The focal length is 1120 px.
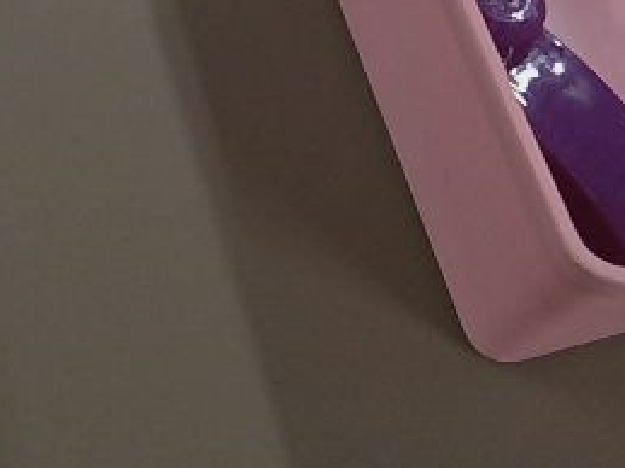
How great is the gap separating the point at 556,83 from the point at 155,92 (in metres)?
0.127

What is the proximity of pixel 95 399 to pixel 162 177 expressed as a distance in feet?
0.240

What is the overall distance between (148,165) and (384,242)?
79 millimetres

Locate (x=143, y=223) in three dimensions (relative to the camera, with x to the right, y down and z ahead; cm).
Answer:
(-5.2, -0.3, 34.6)

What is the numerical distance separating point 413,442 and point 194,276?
3.20 inches

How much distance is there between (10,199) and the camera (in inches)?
13.51

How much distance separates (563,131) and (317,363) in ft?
0.327

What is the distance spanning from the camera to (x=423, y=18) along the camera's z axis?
30.0cm

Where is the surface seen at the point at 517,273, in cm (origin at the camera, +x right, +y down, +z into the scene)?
(5.1, 1.0, 28.3)

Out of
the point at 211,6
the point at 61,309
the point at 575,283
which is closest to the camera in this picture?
the point at 575,283

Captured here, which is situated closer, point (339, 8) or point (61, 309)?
point (61, 309)

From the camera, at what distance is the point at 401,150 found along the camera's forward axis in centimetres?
35.6

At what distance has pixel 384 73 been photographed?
0.352m

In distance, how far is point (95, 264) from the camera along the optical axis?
0.339 metres

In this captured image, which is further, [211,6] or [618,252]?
[211,6]

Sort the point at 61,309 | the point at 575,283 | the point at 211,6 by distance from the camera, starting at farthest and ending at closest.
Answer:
the point at 211,6 → the point at 61,309 → the point at 575,283

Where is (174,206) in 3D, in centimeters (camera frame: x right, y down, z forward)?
(-4.3, -0.9, 35.0)

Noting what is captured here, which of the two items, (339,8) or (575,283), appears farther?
(339,8)

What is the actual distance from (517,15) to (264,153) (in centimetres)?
9.2

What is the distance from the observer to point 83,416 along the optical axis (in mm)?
322

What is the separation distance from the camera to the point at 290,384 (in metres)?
0.334

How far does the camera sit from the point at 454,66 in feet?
0.940

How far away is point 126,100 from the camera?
362 mm
